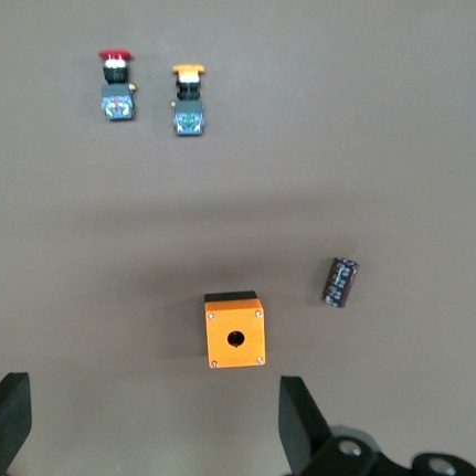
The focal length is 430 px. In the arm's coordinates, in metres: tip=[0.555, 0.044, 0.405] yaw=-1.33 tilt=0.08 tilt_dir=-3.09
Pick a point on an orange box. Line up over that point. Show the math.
Orange box: pixel (234, 317)
Spot straight below the gripper: (180, 217)
Offset right in the picture ≈ 0.066 m
Offset up in the picture ≈ -0.117 m
Picture right, in the arm's axes = (cos(yaw), sin(yaw)) = (cos(-1.33), sin(-1.33)) = (0.238, -0.971)
Picture up, in the arm's axes = (-sin(yaw), cos(yaw)) = (0.971, 0.238)
Move = offset right · picture right + offset up · picture up = 0.066 · (0.238, -0.971) + (-0.117) · (0.971, 0.238) = (-0.098, -0.092) m
Goal = tip + move = (0.555, 0.044) + (-0.098, -0.092) = (0.457, -0.048) m
Length of the move = √((-0.098)² + (-0.092)²) = 0.134 m
Lined up already (within 0.02 m)? 0.134 ≥ 0.02, so no
